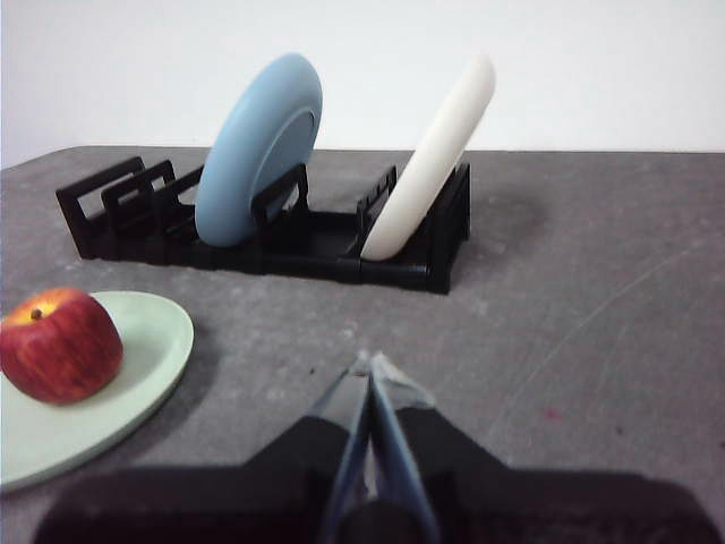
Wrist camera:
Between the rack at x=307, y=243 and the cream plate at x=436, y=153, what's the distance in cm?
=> Taking depth into account, the rack at x=307, y=243 and the cream plate at x=436, y=153 are 21.6 cm apart.
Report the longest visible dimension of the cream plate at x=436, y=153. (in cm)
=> Tip to tip, the cream plate at x=436, y=153 measures about 17.2 cm.
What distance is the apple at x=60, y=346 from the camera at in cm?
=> The depth of the apple at x=60, y=346 is 31.5 cm.
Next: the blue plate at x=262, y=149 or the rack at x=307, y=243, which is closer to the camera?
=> Between the blue plate at x=262, y=149 and the rack at x=307, y=243, the one more in the foreground is the blue plate.
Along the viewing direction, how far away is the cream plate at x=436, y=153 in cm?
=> Relative to the camera, the cream plate at x=436, y=153 sits at a depth of 35.3 cm.
